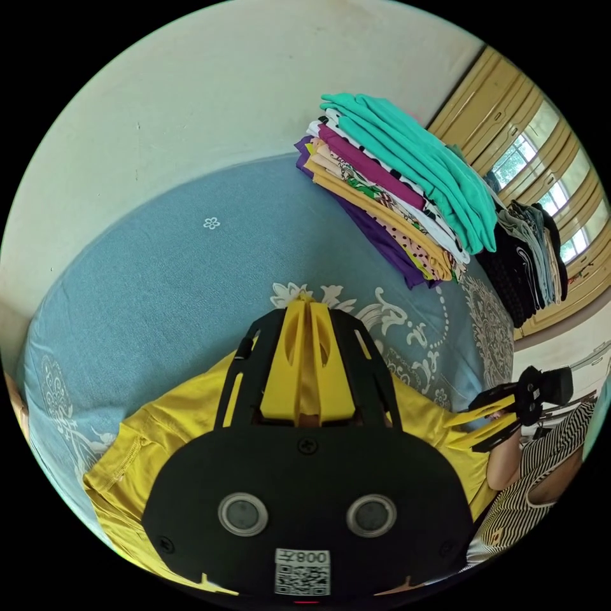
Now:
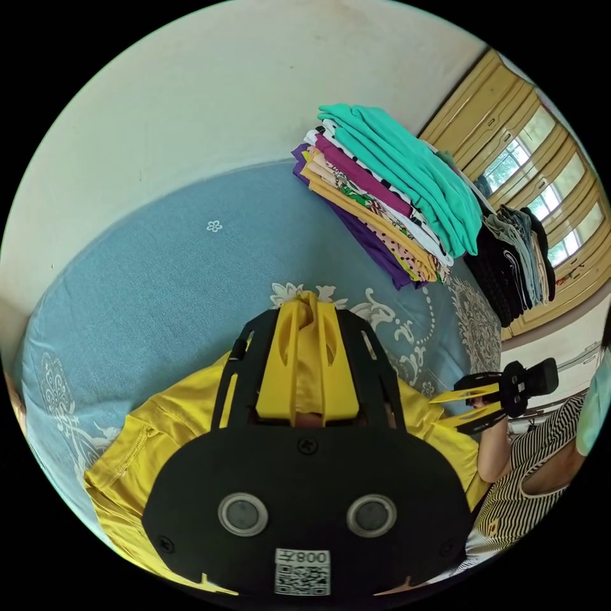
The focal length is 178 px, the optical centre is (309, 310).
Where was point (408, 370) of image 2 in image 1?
[421, 377]
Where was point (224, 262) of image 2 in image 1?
[221, 261]
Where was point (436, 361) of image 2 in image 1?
[450, 367]
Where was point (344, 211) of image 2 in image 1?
[351, 205]
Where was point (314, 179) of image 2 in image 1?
[319, 171]
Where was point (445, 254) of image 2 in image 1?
[461, 250]
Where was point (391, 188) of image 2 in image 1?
[402, 179]
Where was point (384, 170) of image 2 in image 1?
[394, 160]
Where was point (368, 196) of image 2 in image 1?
[377, 188]
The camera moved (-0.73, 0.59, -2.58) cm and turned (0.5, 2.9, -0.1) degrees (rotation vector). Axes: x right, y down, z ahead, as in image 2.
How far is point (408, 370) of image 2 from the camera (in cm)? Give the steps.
Same point in image 1: (421, 377)
Lens distortion: too large to triangulate
Depth ≈ 31.1 cm
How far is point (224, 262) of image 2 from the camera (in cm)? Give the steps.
Same point in image 1: (221, 261)
Lens distortion: too large to triangulate
Depth ≈ 25.4 cm
